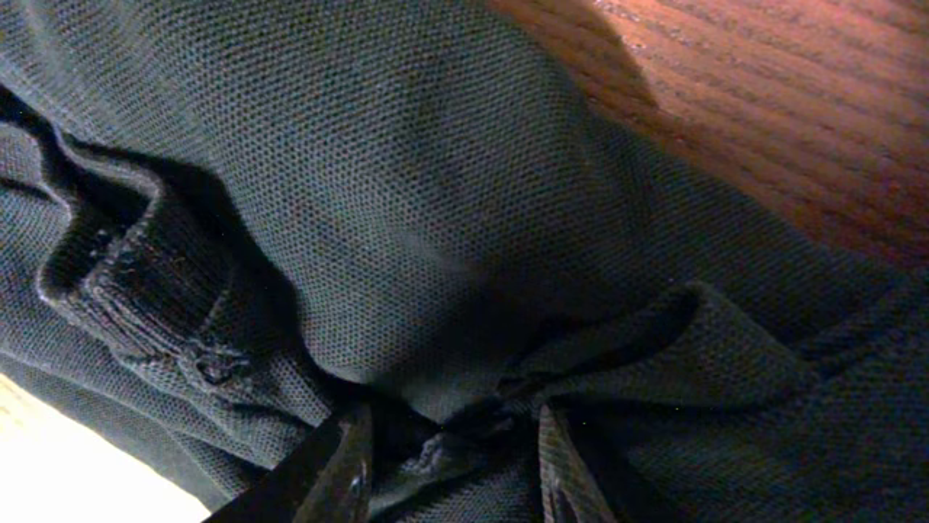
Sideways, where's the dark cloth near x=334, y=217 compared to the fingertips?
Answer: Left by 2.2 centimetres.
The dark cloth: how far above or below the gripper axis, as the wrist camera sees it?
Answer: Up by 4.3 centimetres.
